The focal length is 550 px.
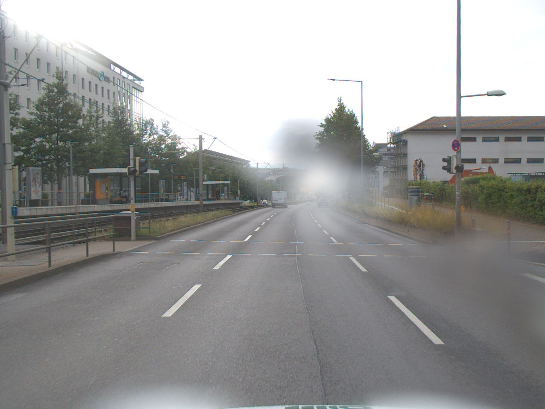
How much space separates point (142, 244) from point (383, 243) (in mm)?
7976

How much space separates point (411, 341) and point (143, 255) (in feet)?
33.2

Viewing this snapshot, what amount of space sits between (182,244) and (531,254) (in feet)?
34.3

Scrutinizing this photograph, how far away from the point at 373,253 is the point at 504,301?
7.18m

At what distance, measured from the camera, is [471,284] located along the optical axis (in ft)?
32.6

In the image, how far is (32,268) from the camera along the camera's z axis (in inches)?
477

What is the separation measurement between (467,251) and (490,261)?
2.76 meters

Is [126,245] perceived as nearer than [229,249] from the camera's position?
No

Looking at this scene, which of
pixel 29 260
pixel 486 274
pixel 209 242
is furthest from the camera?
pixel 209 242

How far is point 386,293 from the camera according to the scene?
887cm

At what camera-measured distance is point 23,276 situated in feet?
33.1

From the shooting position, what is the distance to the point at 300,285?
380 inches

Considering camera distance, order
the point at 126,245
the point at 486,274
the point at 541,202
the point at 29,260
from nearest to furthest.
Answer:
the point at 486,274 < the point at 29,260 < the point at 126,245 < the point at 541,202

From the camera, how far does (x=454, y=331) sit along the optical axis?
6347 mm

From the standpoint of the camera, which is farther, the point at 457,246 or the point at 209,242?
the point at 209,242

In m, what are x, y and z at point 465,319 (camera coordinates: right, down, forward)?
(2.51, 1.42, 7.03)

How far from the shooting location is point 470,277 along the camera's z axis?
1092 cm

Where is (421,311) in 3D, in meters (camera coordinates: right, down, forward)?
(2.06, 1.40, 7.52)

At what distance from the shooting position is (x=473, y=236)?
1928 cm

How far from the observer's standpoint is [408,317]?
713 centimetres

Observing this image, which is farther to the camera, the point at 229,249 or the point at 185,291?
the point at 229,249

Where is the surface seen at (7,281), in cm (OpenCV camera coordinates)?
(-463, 129, 987)

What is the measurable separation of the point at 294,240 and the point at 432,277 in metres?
9.53
